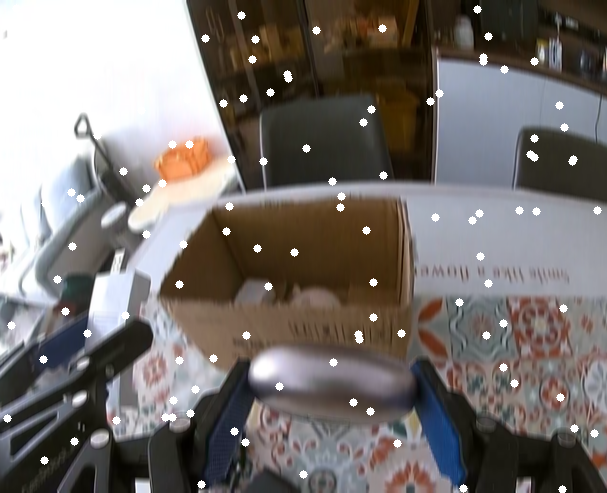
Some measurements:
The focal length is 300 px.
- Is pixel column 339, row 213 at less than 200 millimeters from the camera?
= no
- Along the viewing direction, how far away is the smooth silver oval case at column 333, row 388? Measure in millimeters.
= 87
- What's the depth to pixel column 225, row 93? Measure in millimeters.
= 1096
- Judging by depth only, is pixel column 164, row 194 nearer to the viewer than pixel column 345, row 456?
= no
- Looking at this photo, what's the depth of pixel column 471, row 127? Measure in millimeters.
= 830
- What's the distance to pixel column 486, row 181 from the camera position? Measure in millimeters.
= 936
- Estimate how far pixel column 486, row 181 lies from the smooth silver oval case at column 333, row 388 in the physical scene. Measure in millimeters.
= 1122
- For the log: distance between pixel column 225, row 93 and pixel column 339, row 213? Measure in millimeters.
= 1059
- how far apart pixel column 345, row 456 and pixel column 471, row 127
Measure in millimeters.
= 1008
